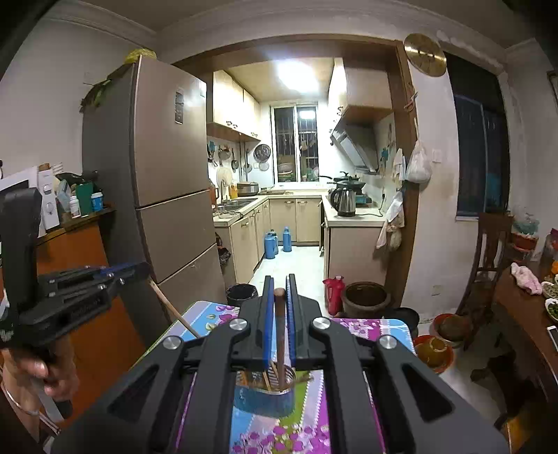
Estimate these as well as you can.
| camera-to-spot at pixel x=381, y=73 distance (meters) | 1.2 |
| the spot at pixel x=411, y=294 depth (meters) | 1.4 |
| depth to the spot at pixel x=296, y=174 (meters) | 3.5 |
